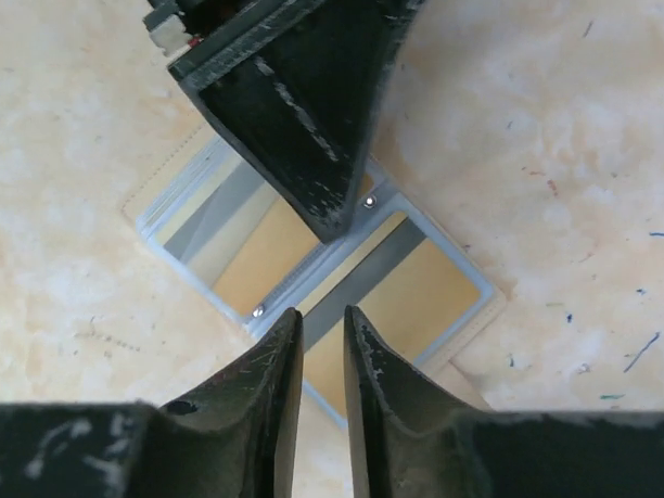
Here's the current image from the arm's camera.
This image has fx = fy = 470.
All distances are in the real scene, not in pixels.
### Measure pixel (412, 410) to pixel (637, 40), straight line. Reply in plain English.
That's roughly 22.2 cm.

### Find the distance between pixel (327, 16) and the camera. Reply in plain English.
I'd say 13.4 cm.

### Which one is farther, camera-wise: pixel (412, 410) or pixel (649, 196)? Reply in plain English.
Looks like pixel (649, 196).

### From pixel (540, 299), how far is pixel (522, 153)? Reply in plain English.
The distance is about 6.9 cm.

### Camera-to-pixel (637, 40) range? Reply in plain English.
That's 21.0 cm.

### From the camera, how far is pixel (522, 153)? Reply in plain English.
Approximately 21.5 cm.

